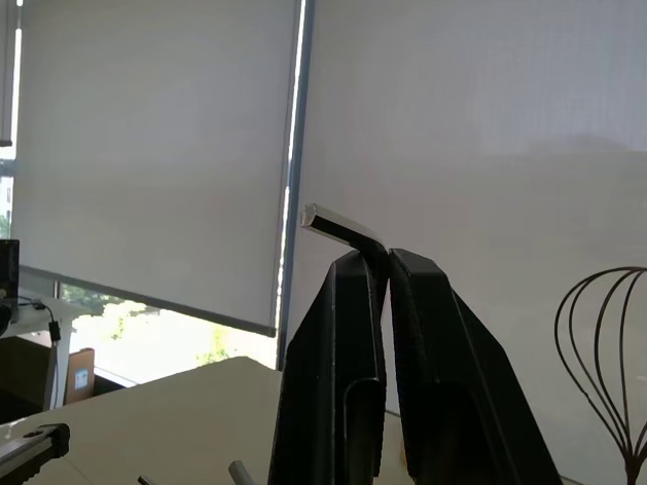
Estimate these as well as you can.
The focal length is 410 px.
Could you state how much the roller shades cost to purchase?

The price of the roller shades cannot be determined from the photograph.

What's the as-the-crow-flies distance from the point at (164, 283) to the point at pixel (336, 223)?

1085 millimeters.

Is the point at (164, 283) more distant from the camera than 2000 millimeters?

No.

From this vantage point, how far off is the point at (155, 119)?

1067 millimeters.

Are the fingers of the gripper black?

Yes, the gripper's fingers are black.

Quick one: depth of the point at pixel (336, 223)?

88 millimeters.

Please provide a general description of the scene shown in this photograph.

The photograph shows an indoor space with a pale work surface in front of large windows covered by light-coloured roller shades. Two black gripper fingers rise from the bottom of the frame, with a thin, bent metallic and black object between them. Bright daylight and greenery are visible beneath the shade on the left, and a dark wire object resembling a whisk stands at the right edge.

